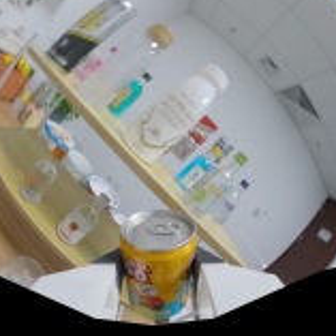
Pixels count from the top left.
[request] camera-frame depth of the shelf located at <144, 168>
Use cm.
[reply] 19 cm
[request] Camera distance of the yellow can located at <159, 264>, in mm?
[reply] 94 mm
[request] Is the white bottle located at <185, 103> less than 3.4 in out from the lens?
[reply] no
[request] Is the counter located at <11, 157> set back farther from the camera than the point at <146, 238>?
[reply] yes
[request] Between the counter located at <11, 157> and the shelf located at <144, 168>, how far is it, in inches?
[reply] 10 in
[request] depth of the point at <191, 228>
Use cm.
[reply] 11 cm
